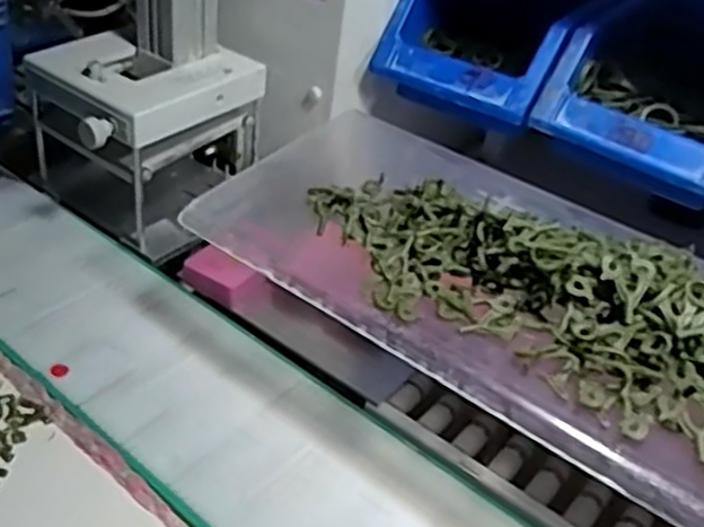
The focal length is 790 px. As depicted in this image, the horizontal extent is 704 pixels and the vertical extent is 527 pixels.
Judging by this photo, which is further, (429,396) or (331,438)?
(429,396)

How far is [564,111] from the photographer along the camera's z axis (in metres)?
0.501

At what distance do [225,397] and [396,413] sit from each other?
10.3cm

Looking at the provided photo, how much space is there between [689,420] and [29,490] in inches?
12.55

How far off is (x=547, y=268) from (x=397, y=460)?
135 millimetres

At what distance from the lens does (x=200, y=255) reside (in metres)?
0.547

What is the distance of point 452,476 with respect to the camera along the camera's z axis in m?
0.442

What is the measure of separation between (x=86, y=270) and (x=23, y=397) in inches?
4.49

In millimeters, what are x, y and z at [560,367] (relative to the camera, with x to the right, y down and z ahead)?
(95, 48, 377)

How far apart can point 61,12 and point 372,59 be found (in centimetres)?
25.3

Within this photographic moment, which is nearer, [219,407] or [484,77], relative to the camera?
[219,407]

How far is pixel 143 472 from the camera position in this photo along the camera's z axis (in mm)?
418

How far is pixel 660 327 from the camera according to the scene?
375mm

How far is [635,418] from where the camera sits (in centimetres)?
35.4

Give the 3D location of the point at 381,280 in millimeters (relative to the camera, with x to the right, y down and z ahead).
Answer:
(15, 9, 414)

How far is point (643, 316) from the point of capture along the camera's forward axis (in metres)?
0.378

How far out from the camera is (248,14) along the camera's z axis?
1.927 feet

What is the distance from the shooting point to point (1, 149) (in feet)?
2.198

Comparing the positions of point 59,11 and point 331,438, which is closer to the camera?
point 331,438

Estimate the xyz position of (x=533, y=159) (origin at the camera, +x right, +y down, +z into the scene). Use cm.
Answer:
(16.3, -9.4, 73.6)

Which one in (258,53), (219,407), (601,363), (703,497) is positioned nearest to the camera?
(703,497)

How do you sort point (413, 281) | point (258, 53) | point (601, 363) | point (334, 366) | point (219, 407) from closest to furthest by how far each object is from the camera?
point (601, 363) < point (413, 281) < point (219, 407) < point (334, 366) < point (258, 53)

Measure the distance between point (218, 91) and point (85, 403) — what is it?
0.238m
